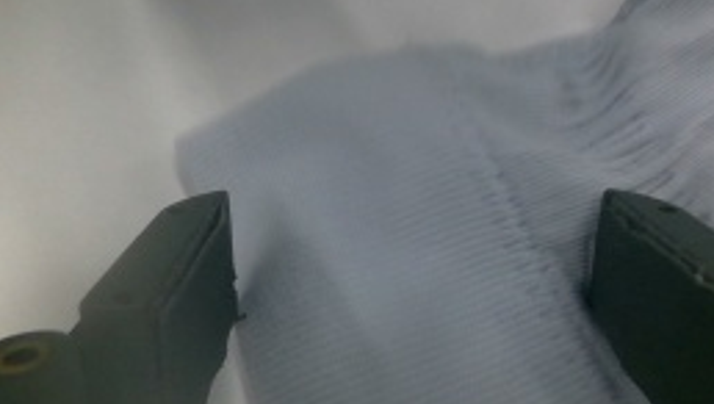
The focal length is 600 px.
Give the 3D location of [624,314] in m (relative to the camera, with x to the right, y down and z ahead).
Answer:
(0.037, 0.016, 0.084)

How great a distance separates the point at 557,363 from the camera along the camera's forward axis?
8.8 cm

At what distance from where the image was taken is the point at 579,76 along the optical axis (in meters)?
0.122

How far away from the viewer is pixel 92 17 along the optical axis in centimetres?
15.7

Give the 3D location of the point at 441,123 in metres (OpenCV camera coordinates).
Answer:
(0.016, -0.015, 0.113)

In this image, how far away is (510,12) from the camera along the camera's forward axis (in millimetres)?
149

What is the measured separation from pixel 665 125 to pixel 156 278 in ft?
0.284

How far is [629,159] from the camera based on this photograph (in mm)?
102

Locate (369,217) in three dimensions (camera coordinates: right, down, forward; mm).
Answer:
(2, 3, 102)

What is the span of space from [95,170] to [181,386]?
0.078m

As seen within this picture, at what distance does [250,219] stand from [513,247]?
0.046 metres

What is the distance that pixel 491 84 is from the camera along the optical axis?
123 millimetres

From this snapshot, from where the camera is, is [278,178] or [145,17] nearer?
[278,178]

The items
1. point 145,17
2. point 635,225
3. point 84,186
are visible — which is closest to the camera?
point 635,225

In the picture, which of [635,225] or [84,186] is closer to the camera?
[635,225]

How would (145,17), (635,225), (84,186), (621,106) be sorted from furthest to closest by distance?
(145,17)
(84,186)
(621,106)
(635,225)

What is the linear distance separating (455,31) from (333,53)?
0.030 m

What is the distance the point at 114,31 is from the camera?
0.504 ft

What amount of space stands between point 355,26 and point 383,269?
0.250 ft

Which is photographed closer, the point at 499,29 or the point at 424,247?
the point at 424,247

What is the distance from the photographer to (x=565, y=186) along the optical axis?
100 mm

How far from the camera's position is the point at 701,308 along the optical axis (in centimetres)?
6.9

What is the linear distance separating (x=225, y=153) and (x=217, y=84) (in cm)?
2.1
